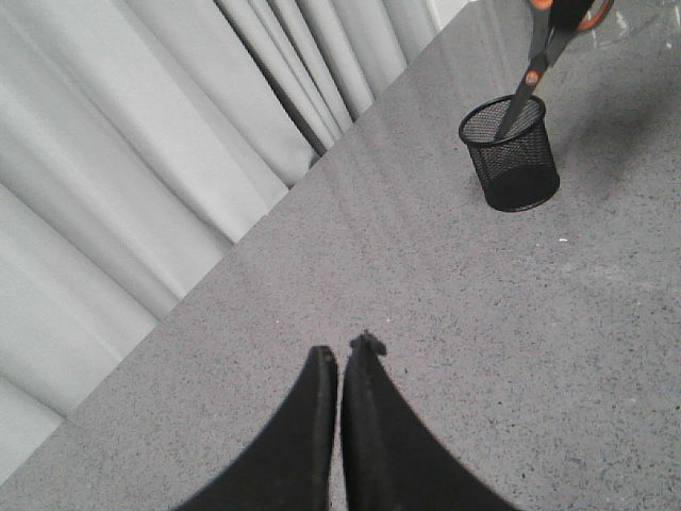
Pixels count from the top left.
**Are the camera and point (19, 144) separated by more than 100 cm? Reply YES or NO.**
NO

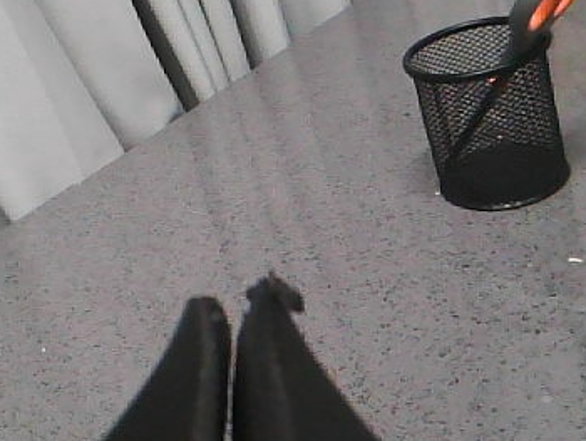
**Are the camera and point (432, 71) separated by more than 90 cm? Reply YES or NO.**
NO

